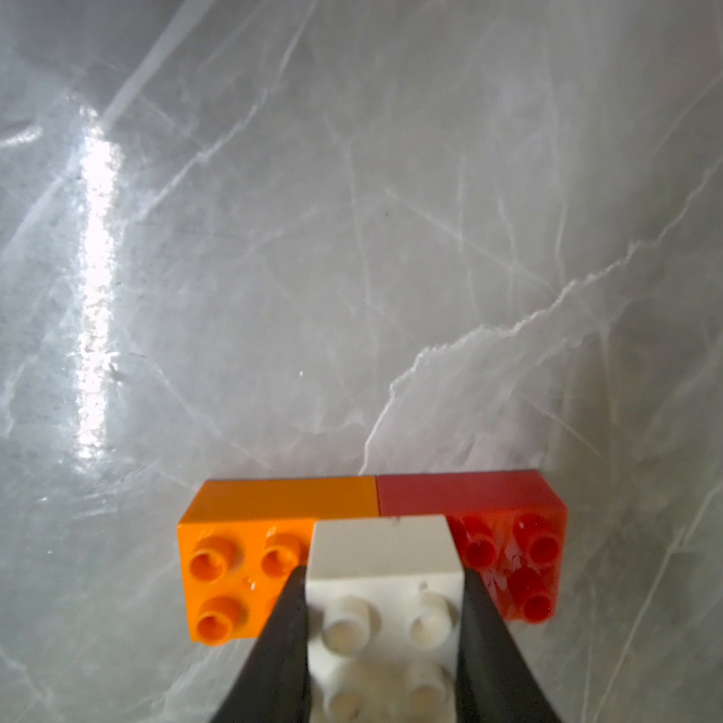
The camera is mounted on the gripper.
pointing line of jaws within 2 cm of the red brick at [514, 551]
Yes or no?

no

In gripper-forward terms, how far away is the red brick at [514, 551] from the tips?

0.010 m

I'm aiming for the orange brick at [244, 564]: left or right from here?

left

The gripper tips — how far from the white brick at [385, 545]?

0.014 m

